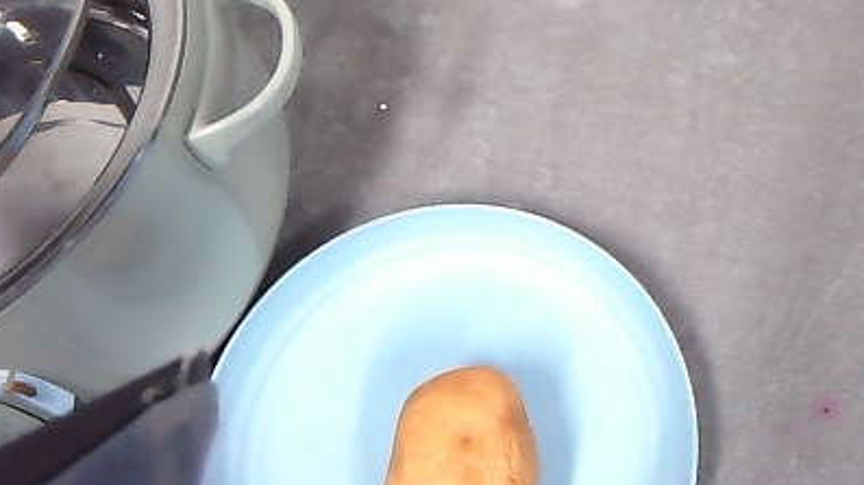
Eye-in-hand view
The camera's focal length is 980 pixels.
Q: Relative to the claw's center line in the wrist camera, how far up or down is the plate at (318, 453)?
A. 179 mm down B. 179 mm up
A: A
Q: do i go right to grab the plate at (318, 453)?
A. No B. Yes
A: A
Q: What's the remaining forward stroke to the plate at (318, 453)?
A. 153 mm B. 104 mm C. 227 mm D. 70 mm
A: C
